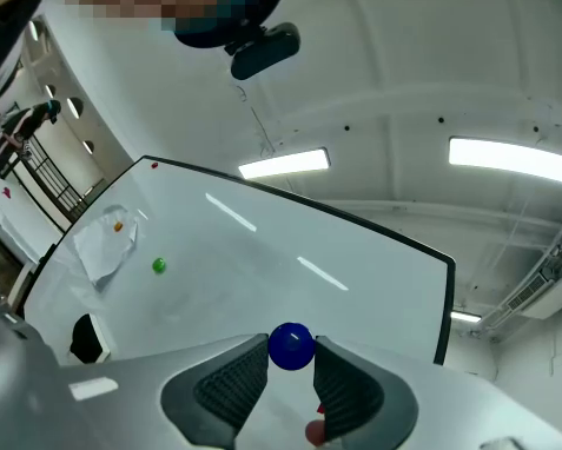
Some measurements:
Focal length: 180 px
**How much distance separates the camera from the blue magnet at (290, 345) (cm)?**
approx. 8.9 centimeters

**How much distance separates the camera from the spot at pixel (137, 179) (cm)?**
approx. 59.9 centimeters

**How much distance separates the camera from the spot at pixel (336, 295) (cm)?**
approx. 26.7 centimeters

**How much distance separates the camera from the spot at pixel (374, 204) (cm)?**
approx. 229.6 centimeters

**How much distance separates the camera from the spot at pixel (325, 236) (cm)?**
approx. 34.2 centimeters

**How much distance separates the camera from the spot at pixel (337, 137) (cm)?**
approx. 210.2 centimeters

